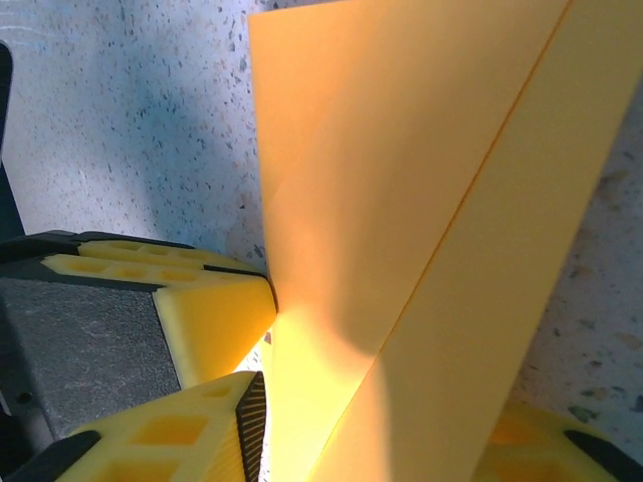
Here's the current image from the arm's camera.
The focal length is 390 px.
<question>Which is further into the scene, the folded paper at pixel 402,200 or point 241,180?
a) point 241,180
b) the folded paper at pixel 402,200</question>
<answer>a) point 241,180</answer>
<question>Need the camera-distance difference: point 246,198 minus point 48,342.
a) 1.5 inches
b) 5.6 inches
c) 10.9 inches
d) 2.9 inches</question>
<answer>a) 1.5 inches</answer>
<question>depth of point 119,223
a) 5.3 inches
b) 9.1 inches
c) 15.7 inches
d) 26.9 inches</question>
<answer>b) 9.1 inches</answer>
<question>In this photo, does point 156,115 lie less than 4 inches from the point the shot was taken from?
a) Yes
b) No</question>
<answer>b) No</answer>
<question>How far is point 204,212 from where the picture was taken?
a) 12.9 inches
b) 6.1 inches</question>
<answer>b) 6.1 inches</answer>
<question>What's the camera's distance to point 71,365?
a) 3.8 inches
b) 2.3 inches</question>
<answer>a) 3.8 inches</answer>
